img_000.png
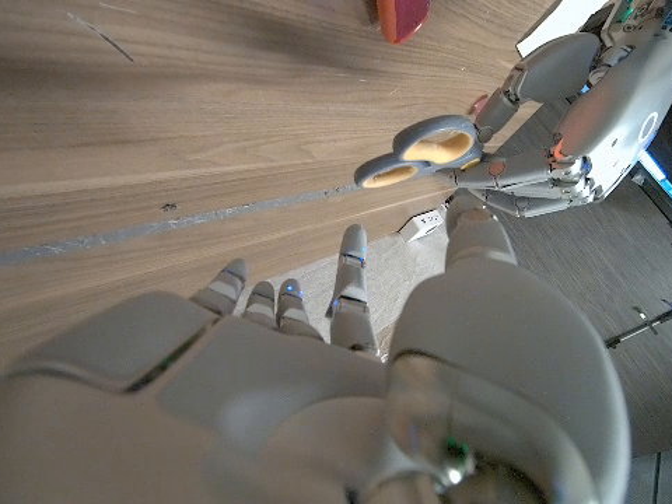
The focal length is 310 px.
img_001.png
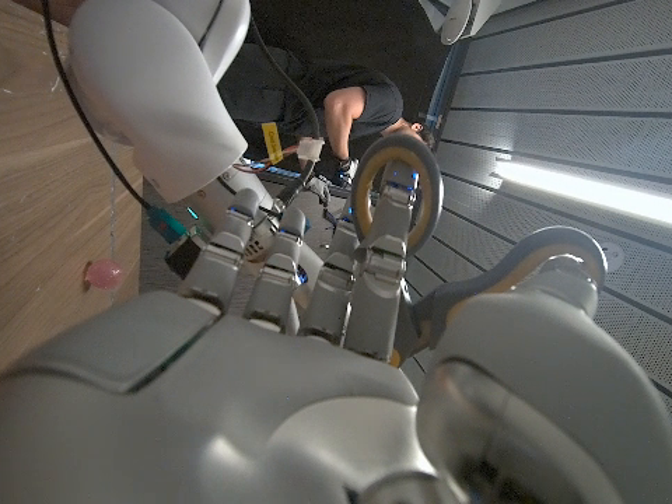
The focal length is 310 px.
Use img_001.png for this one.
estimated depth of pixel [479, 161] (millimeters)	1829
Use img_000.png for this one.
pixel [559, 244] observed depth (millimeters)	1703
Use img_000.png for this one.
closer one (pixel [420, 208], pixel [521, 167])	pixel [521, 167]
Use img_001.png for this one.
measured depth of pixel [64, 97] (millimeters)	368
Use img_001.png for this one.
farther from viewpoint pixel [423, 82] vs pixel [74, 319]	pixel [423, 82]
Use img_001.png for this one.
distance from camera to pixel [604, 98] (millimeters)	1212
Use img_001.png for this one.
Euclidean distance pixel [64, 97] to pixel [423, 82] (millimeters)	2138
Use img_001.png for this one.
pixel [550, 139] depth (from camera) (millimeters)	1413
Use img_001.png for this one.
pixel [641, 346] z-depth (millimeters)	997
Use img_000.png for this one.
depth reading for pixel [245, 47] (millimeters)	259
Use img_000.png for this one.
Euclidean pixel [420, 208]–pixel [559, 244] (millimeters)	1305
